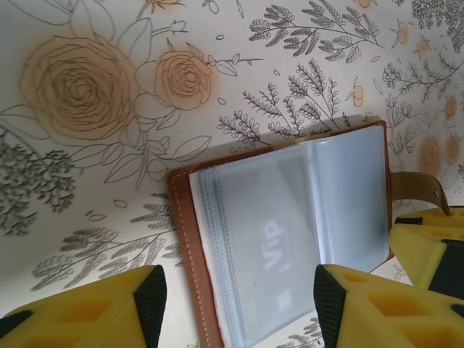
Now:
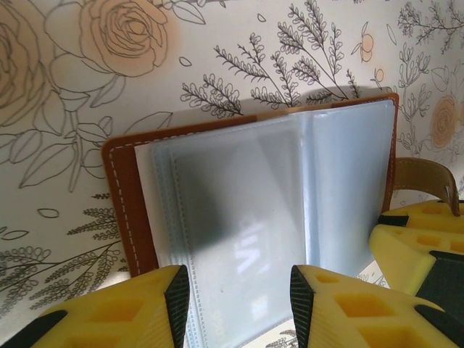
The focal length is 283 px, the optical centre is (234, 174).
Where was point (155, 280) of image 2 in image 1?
on the gripper
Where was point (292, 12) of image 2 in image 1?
[299, 69]
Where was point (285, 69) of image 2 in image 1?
[294, 110]
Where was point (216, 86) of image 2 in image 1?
[242, 119]
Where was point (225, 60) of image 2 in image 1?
[249, 101]
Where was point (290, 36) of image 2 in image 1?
[297, 86]
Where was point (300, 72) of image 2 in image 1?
[305, 112]
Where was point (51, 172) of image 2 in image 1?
[125, 174]
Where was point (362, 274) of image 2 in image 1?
hidden
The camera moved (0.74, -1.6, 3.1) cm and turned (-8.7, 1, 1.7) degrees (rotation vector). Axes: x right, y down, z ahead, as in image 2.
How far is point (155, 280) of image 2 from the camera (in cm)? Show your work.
In image 1: it moves with the camera, so can't triangulate
Estimated depth: about 7.9 cm
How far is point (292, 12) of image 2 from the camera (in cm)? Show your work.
In image 1: (299, 69)
Lens distortion: small
Corrected for the turn = (299, 69) rotated by (8.7, -1, -1.7) degrees = (294, 15)
Shift in y = 15 - 12 = 3 px, too small to triangulate
Estimated depth: about 11.8 cm
